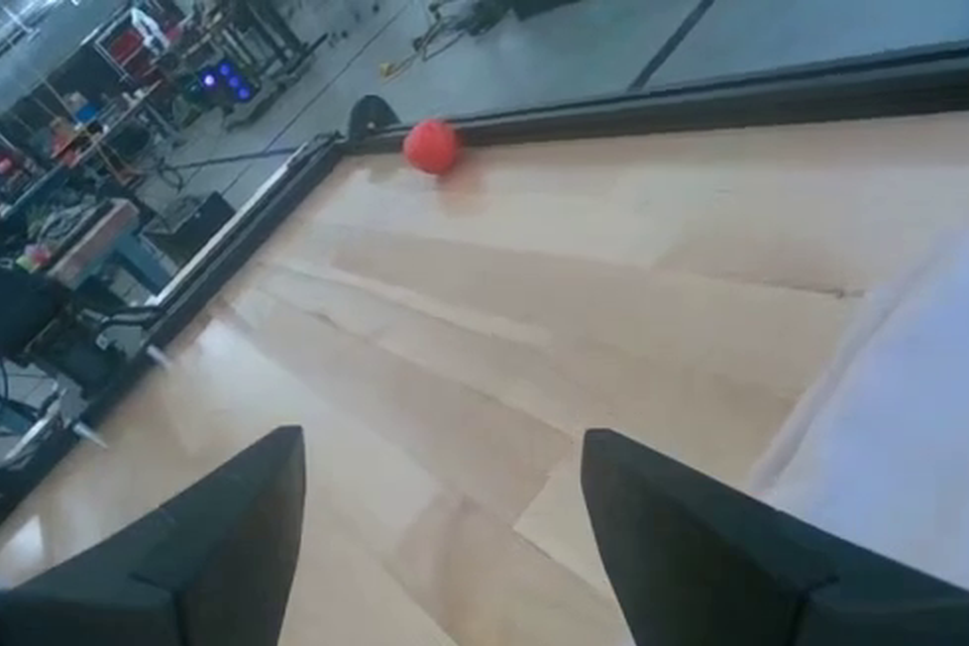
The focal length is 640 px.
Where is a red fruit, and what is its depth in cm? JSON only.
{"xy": [434, 143], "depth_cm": 51.8}
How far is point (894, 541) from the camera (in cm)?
16.6
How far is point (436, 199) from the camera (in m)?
0.514
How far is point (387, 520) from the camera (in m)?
0.306
